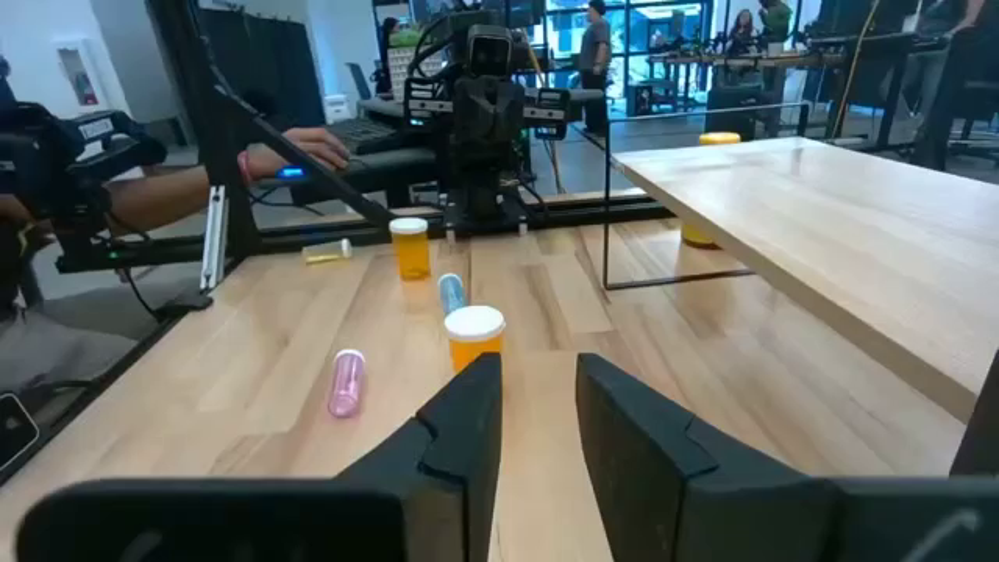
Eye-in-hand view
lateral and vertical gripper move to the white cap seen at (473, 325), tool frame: left 2.8 cm; down 10.4 cm
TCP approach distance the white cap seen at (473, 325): 24.2 cm
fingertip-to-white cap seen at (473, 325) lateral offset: left 2.8 cm
